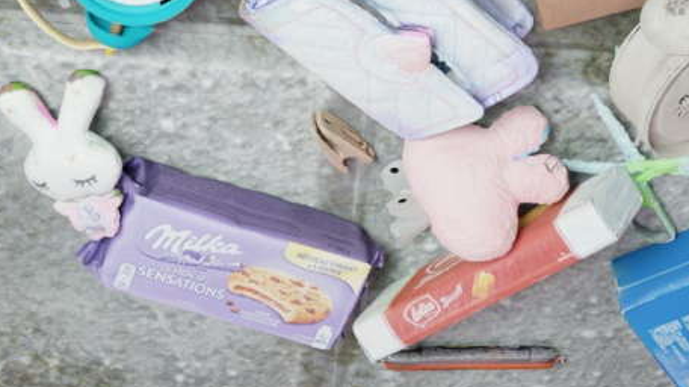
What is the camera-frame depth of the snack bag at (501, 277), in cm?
98.5
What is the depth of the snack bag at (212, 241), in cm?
99.9
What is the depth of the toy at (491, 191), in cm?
93.7
